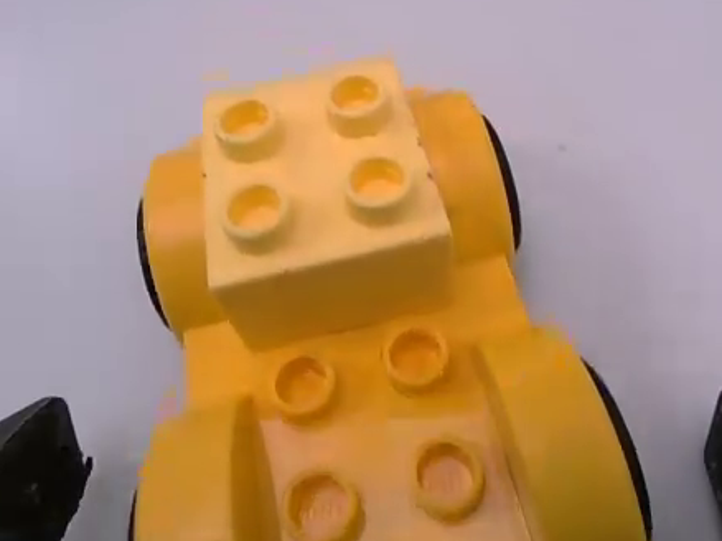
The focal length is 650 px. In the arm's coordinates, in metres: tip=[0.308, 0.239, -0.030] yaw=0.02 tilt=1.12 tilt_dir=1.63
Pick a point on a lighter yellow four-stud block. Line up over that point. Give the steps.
Lighter yellow four-stud block: pixel (330, 188)
Where the gripper would land: (394, 431)
Offset right in the picture ≈ -0.006 m
Offset up in the picture ≈ 0.024 m
Picture right, in the arm's axes = (cos(yaw), sin(yaw)) = (cos(0.02), sin(0.02)) = (1.000, 0.020)
Picture up, in the arm's axes = (-sin(yaw), cos(yaw)) = (-0.020, 1.000)
Move = offset right × picture right + offset up × picture up = -0.006 × (1.000, 0.020) + 0.024 × (-0.020, 1.000) = (-0.006, 0.024) m
Goal = tip + move = (0.308, 0.239) + (-0.006, 0.024) = (0.302, 0.263) m
Length of the move = √((-0.006)² + 0.024²) = 0.025 m
Lined up already (within 0.02 m)? 0.025 ≥ 0.02, so no
